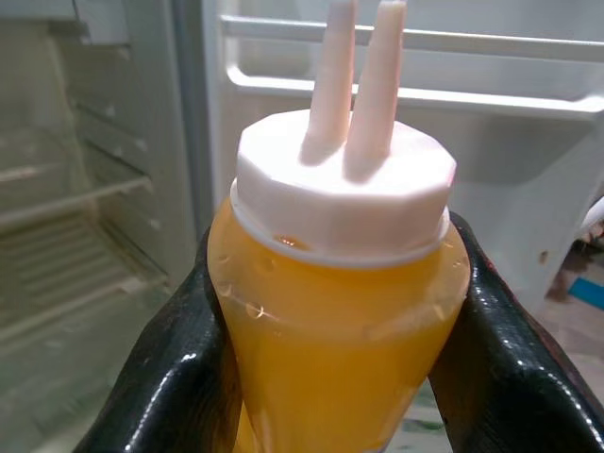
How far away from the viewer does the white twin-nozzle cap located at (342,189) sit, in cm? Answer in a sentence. In this image, the depth of the white twin-nozzle cap located at (342,189) is roughly 5.5 cm.
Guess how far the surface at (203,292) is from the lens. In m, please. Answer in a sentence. The surface at (203,292) is at a depth of 0.063 m.
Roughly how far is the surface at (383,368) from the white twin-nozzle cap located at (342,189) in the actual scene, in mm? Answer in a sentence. The estimated distance from the white twin-nozzle cap located at (342,189) to the surface at (383,368) is 30 mm.
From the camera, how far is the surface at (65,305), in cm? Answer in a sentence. Looking through the camera, the surface at (65,305) is about 54.7 cm away.
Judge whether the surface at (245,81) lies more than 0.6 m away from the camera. No.
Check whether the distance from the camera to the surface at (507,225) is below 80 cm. Yes.
